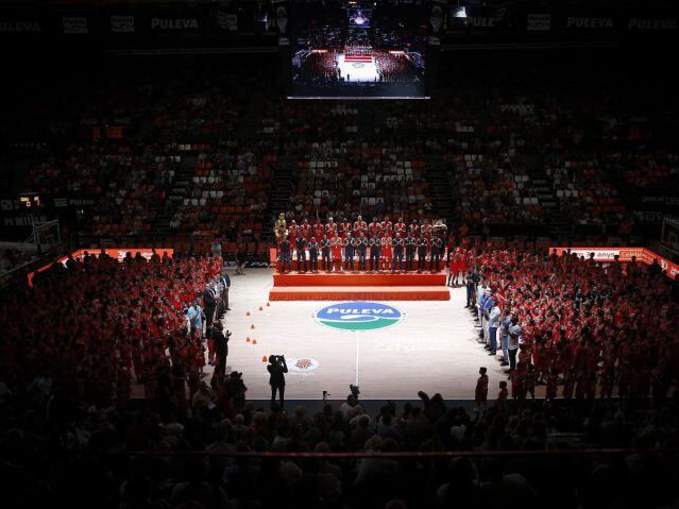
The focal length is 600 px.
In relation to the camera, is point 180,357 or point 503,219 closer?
point 180,357

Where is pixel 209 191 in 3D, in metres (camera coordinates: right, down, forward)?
(-5.89, -2.85, 27.53)

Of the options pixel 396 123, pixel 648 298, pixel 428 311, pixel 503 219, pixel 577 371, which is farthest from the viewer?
pixel 396 123

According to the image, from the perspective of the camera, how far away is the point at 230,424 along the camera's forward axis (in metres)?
8.12

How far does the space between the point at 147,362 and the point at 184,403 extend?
1.44 metres

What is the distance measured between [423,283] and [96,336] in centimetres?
1060

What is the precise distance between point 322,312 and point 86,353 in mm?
7592

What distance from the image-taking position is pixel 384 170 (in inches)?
1102

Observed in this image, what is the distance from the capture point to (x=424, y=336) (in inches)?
647

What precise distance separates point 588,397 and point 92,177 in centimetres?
2421

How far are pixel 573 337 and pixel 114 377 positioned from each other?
32.4 ft

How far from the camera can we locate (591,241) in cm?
2339

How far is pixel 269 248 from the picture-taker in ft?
80.3

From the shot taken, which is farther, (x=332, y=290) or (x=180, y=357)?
(x=332, y=290)

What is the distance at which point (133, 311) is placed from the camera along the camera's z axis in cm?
1468

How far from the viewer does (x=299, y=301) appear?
64.5 feet

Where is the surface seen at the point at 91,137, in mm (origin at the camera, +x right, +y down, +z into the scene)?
(-12762, -6030, 31419)

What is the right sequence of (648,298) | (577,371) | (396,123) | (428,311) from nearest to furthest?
(577,371)
(648,298)
(428,311)
(396,123)

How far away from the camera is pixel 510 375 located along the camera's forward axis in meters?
12.7

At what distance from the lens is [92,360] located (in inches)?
465

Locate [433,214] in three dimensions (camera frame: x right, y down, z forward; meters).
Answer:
(4.05, -1.75, 25.91)

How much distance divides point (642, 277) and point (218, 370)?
39.6 ft

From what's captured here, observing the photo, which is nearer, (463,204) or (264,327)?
(264,327)
